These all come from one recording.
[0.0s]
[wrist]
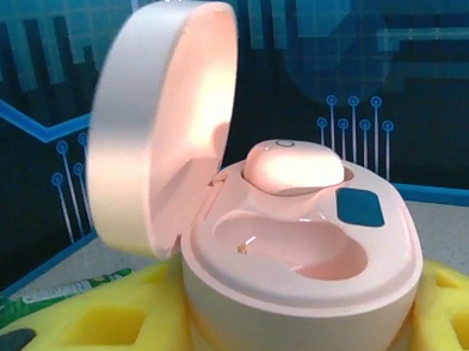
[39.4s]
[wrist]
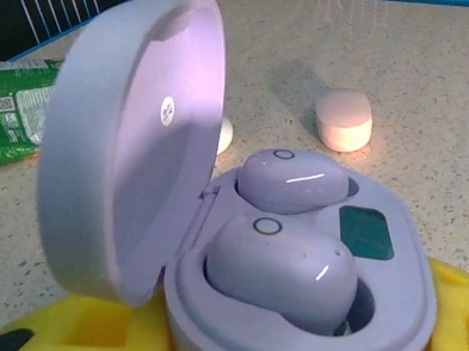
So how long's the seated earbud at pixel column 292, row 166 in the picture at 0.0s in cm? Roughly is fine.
2 centimeters
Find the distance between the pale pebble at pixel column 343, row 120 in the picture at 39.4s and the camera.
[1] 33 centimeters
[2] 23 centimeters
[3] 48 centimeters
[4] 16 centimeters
[1] 33 centimeters
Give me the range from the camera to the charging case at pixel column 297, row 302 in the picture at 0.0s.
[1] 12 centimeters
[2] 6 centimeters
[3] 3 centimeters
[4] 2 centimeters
[2] 6 centimeters
